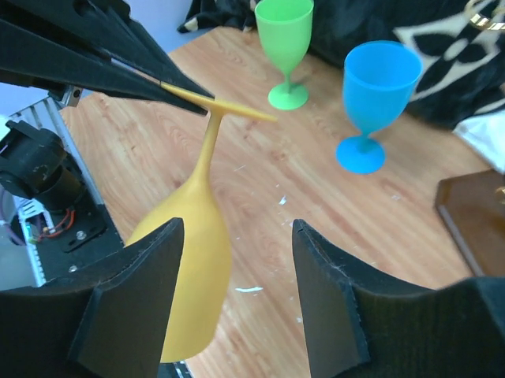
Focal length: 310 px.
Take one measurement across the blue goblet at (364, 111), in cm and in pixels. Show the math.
Real span: about 18.3 cm
Endpoints: (342, 166), (393, 42)
Span in pixels = sqrt((393 - 342)^2 + (166 - 42)^2) = 134 px
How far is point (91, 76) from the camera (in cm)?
15.5
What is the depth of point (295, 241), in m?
0.138
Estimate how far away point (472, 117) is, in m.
0.456
